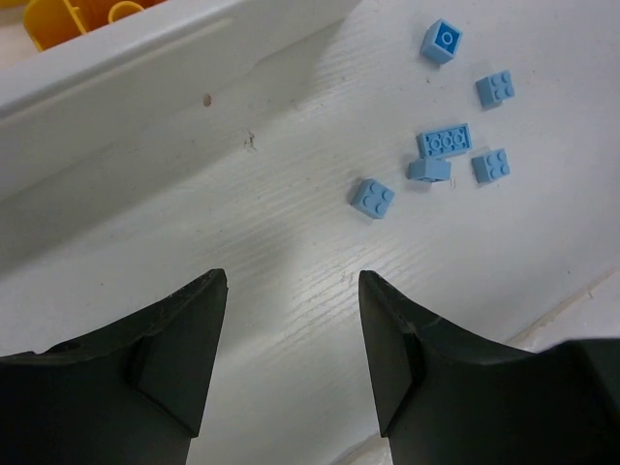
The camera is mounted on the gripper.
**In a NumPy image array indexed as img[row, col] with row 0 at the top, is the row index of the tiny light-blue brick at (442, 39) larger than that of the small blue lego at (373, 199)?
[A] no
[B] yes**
A

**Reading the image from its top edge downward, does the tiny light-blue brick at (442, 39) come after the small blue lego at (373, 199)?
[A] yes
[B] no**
B

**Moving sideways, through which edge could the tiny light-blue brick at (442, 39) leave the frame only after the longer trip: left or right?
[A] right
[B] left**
B

